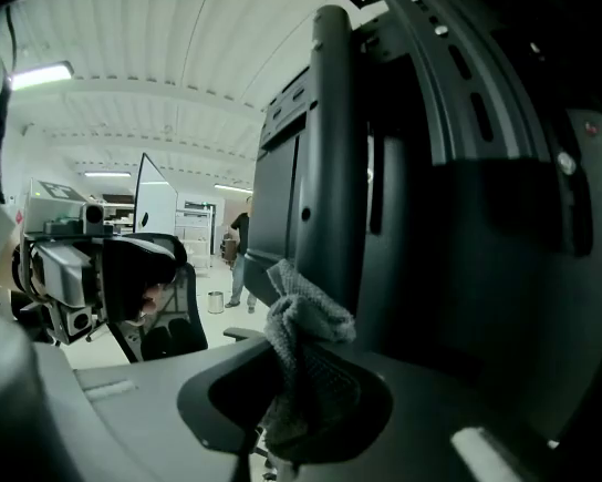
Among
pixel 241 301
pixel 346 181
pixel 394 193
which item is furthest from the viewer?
pixel 241 301

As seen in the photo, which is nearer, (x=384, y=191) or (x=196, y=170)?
(x=384, y=191)

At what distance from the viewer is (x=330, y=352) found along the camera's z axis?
0.246 ft

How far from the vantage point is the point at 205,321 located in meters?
1.945

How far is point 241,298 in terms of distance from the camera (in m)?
2.763

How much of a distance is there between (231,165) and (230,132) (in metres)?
1.177

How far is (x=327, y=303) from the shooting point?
106mm

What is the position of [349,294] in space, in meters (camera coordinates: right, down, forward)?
(0.037, 0.040, 0.120)

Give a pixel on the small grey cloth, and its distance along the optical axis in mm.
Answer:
(307, 334), 95 mm

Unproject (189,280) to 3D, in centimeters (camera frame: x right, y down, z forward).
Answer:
(-58.5, 20.5, 76.0)

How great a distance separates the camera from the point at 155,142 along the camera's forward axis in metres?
2.256

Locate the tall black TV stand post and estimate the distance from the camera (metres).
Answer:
(333, 135), 0.126 metres

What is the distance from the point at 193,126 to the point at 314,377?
3.301 meters

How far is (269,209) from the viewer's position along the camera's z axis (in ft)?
1.517

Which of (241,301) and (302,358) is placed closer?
(302,358)

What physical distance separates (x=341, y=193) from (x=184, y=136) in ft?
11.741

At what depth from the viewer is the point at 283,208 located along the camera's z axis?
1.314 feet

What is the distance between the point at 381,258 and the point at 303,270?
0.305ft

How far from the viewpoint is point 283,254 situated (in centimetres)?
38.2
